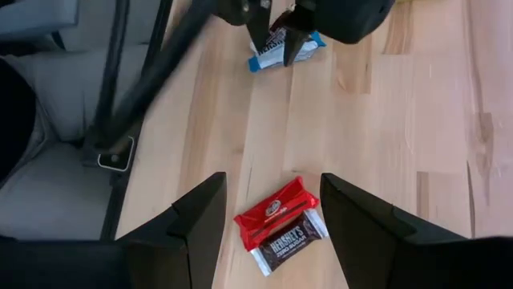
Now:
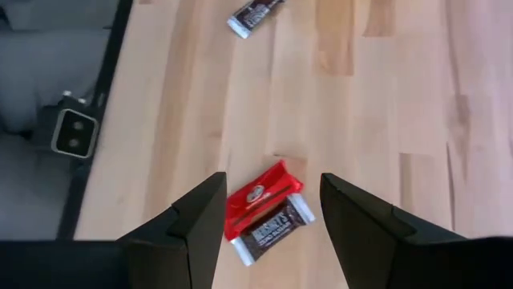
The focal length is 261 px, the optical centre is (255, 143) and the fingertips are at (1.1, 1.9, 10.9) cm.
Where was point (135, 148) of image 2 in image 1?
[167, 163]
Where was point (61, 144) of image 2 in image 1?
[103, 160]
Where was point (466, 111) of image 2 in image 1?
[490, 128]
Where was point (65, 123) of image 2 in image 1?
[107, 142]
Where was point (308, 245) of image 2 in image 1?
[323, 258]
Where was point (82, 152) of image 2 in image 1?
[121, 166]
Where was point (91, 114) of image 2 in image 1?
[129, 133]
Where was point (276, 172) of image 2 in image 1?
[293, 188]
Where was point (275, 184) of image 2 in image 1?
[292, 199]
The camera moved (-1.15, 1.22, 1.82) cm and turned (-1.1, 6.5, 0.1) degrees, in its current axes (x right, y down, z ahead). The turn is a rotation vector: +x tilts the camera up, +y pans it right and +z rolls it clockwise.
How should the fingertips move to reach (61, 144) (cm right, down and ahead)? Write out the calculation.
Match in image 1: (103, 160)
Lens distortion: small
Without the rotation = (103, 160) rotated by (1.1, -6.5, -0.1) degrees = (61, 156)
Parallax in y = 156 - 144 = 12 px
Pixels from centre = 156 - 143 = 13 px
Depth = (focal length · move down - pixels from centre · move ahead) / parallax = (261 · 1.22 - 13 · 1.82) / 12 = (318.42 - 23.66) / 12 = 294.76 / 12 = 24.6 cm
Right of the camera ≈ -18.5 cm
Down from the camera ≈ 0.2 cm
Offset = (right, down, depth) - fingertips = (-18.5, 0.2, 24.6) - (1.1, 1.9, 10.9) = (-19.6, -1.7, 13.7) cm
Would closing now pinch that exact spot? no
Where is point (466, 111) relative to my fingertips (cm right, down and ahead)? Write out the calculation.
Match in image 1: (490, 128)
Lens distortion: small
Without the rotation = (490, 128) rotated by (1.1, -6.5, -0.1) degrees = (441, 124)
Parallax in x = 441 - 466 = -25 px
Pixels from centre = 441 - 255 = 186 px
Depth = (focal length · move right - pixels from centre · move ahead) / parallax = (261 · (-1.15) - 186 · 1.82) / (-25) = (-300.15 - 338.52) / (-25) = -638.67 / (-25) = 25.5 cm
Right of the camera ≈ 21.0 cm
Down from the camera ≈ -3.2 cm
Offset = (right, down, depth) - fingertips = (21.0, -3.2, 25.5) - (1.1, 1.9, 10.9) = (19.9, -5.1, 14.6) cm
Would closing now pinch that exact spot? no
